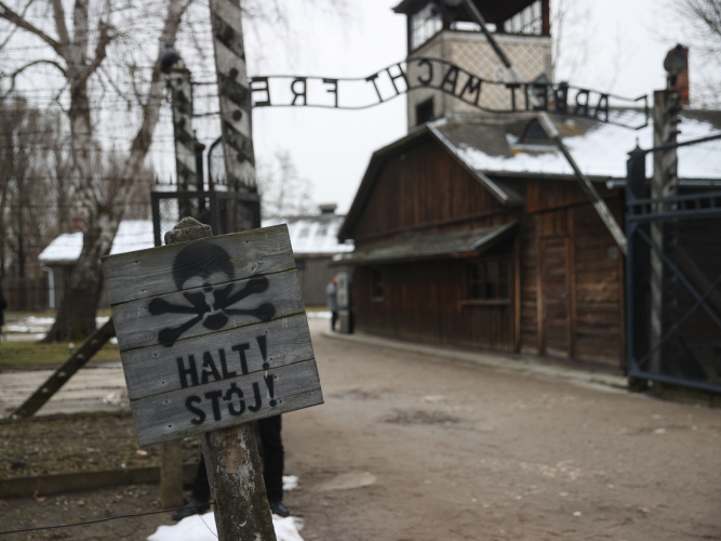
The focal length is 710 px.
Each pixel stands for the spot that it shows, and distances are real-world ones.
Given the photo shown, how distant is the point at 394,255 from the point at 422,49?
23.1 ft

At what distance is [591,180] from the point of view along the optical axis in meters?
11.4

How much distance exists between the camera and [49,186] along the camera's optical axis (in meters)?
36.5

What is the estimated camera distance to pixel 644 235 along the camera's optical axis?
31.2ft

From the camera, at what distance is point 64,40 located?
14.9 metres

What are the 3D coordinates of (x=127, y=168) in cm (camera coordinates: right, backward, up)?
(-415, -1245, 181)

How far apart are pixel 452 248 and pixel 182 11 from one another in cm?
697

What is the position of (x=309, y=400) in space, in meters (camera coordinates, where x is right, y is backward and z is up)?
(-0.19, -2.67, -0.49)

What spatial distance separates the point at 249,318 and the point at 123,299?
1.50 feet

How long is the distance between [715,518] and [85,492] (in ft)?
14.6

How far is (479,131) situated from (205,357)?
51.8 feet

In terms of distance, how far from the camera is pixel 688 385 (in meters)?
9.01

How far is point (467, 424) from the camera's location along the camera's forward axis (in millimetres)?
8178

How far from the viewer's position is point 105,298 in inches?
1425

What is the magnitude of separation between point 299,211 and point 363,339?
34.8 meters

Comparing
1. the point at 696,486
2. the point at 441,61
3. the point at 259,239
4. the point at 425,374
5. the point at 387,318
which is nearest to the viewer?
the point at 259,239

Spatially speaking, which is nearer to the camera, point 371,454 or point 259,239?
point 259,239

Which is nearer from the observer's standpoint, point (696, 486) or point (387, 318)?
point (696, 486)

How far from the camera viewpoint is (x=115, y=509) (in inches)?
196

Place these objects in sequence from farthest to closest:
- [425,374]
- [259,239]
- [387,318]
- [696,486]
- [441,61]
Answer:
1. [387,318]
2. [425,374]
3. [441,61]
4. [696,486]
5. [259,239]

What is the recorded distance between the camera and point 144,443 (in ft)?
8.10

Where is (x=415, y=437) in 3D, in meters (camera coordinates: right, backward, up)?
(0.58, -7.49, -1.77)
